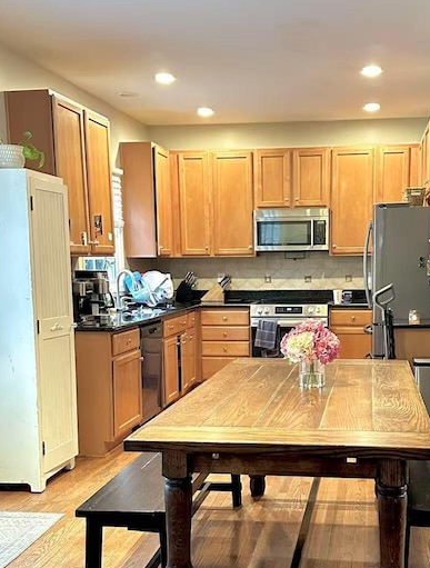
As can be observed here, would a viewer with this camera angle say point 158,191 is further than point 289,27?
Yes

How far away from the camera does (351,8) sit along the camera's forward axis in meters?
3.45

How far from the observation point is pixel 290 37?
3.92 m

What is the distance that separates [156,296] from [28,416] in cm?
247

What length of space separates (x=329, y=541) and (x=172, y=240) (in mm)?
4146

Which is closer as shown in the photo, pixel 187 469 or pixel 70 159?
pixel 187 469

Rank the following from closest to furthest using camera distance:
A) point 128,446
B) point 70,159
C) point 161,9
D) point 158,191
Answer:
point 128,446
point 161,9
point 70,159
point 158,191

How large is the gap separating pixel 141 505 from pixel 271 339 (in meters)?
3.90

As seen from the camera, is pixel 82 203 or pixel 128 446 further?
pixel 82 203

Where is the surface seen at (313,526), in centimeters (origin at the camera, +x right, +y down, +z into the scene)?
(49, 120, 306)

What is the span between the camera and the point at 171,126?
268 inches

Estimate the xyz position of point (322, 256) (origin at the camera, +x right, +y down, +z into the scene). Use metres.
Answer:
(1.15, -0.29, 6.67)

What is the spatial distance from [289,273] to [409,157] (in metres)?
1.69

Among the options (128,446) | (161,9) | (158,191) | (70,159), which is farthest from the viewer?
(158,191)

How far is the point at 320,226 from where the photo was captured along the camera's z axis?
630 centimetres

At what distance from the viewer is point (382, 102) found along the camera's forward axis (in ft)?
18.6

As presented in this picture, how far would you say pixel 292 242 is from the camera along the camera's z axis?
6.36m

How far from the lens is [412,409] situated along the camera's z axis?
228 centimetres

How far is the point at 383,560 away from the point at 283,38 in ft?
10.2

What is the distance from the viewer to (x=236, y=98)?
219 inches

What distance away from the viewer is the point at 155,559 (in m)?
2.54

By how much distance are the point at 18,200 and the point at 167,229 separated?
9.79 feet

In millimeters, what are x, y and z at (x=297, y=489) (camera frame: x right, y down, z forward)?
(477, 1190, 3597)
